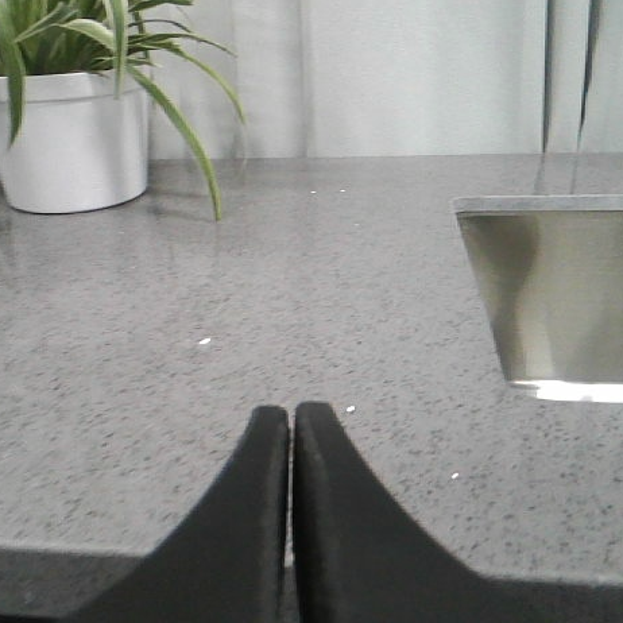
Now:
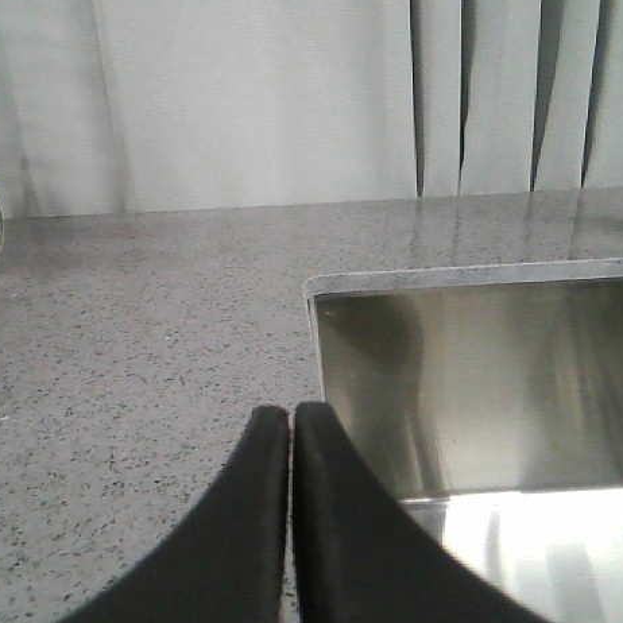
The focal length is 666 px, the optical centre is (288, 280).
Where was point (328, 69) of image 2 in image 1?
[475, 47]
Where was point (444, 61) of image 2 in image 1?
[572, 41]
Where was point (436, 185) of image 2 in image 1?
[558, 143]
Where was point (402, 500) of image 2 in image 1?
[512, 381]
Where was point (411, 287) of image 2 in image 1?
[533, 210]
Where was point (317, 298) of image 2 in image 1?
[458, 215]
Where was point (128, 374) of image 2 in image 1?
[336, 240]
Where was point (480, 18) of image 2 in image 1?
[605, 7]
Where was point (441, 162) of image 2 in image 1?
[564, 125]
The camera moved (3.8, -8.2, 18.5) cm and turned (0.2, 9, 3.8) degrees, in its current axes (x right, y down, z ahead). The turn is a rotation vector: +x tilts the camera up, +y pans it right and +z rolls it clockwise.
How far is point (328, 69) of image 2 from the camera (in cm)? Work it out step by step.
In image 1: (475, 47)
Lens distortion: small
Without the rotation = (475, 47) rotated by (-0.2, -9, -3.8) degrees = (351, 48)
Shift in x = 351 - 328 = 23 px
Pixels from centre = 351 - 288 = 63 px
Depth = (focal length · move right - pixels from centre · move ahead) / shift = (666 · 3.8 - 63 · 18.5) / 23 = (2530.8 - 1165.5) / 23 = 1365.3 / 23 = 59.4 cm
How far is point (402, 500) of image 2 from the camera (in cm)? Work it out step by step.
In image 1: (512, 381)
Lens distortion: small
Without the rotation = (512, 381) rotated by (-0.2, -9, -3.8) degrees = (407, 368)
Shift in y = 368 - 500 = -132 px
Pixels from centre = 368 - 280 = 88 px
Depth = (focal length · move down - pixels from centre · move ahead) / shift = (666 · (-8.2) - 88 · 18.5) / (-132) = (-5461.2 - 1628) / (-132) = -7089.2 / (-132) = 53.7 cm
